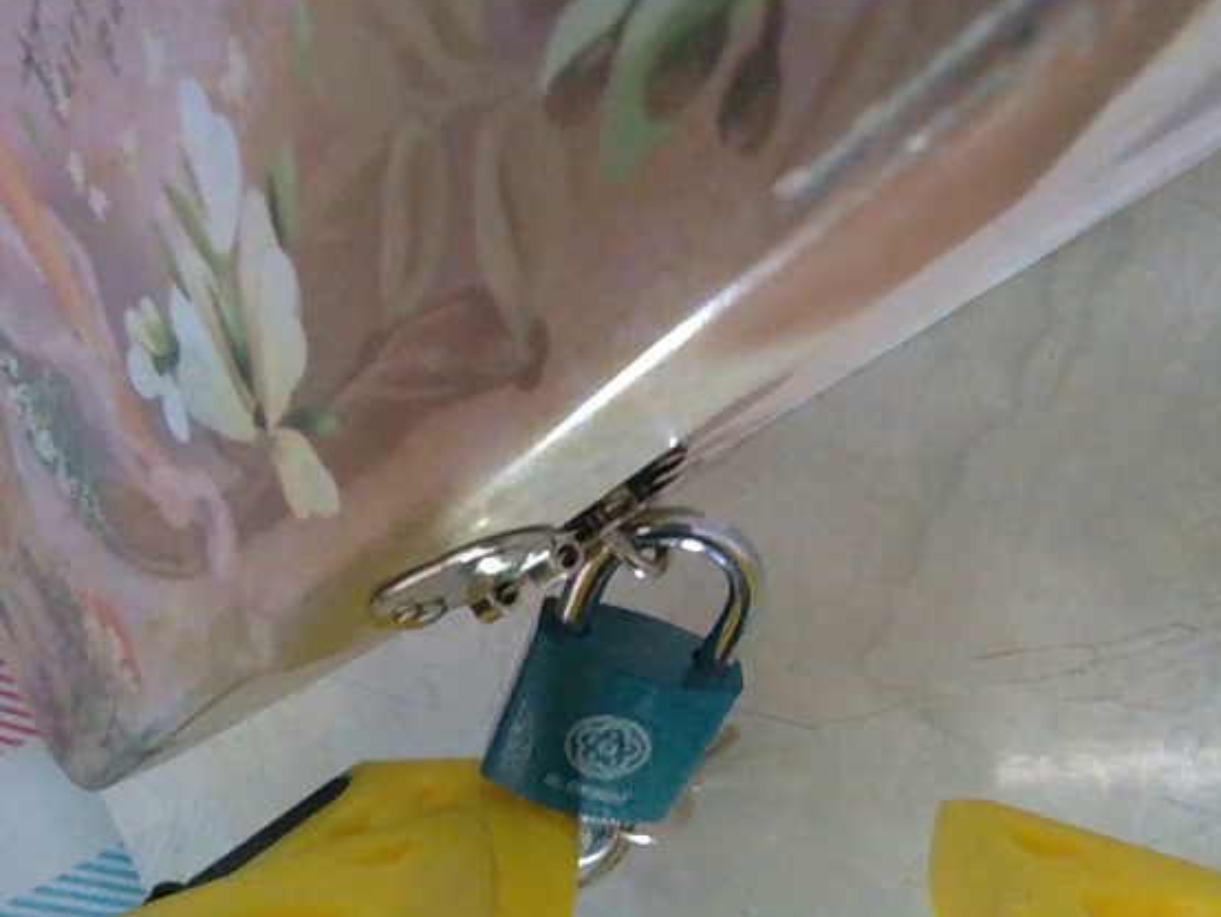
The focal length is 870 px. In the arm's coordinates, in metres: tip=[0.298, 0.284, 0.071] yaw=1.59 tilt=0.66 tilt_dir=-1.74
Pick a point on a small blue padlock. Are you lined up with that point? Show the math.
Small blue padlock: pixel (620, 704)
Going straight down, the gripper lands at: (932, 642)
Offset right in the image ≈ -0.015 m
Offset up in the image ≈ 0.011 m (as if seen from straight overhead; perspective puts the point's pixel below the landing spot)
Image right, in the arm's axes = (cos(yaw), sin(yaw)) = (cos(1.59), sin(1.59)) = (-0.019, 1.000)
Image up, in the arm's axes = (-sin(yaw), cos(yaw)) = (-1.000, -0.019)
Move = offset right * image right + offset up * image up = -0.015 * (-0.019, 1.000) + 0.011 * (-1.000, -0.019) = (-0.011, -0.015) m
New position = tip + move = (0.298, 0.284) + (-0.011, -0.015) = (0.287, 0.269) m
Distance to move = sqrt((-0.011)^2 + (-0.015)^2) = 0.019 m
Lined up (within 0.02 m)? 0.019 < 0.02, so yes
